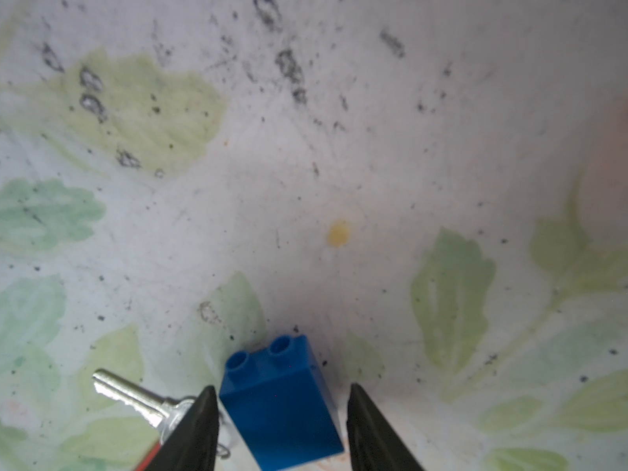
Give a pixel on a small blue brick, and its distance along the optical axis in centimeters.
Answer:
(280, 411), 8.2 centimeters

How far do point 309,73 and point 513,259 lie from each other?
83 mm

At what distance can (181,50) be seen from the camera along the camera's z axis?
0.066 meters

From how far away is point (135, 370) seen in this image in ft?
0.300

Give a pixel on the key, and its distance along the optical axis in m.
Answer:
[133, 397], 0.094 m

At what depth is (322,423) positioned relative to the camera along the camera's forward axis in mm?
85

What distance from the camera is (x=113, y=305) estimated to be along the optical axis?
0.273ft

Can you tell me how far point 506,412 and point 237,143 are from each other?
0.138m

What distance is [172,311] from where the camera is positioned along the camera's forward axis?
0.283 ft

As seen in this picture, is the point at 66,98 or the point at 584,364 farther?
the point at 584,364

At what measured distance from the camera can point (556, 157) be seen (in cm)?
8.5

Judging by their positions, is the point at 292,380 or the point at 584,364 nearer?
the point at 292,380

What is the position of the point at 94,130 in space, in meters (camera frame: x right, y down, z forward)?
(-0.062, -0.028, 0.068)

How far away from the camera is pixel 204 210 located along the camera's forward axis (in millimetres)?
78

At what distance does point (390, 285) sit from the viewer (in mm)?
91

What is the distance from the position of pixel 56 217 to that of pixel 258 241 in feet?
0.209

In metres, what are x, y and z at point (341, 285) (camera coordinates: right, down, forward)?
(0.008, 0.016, 0.090)
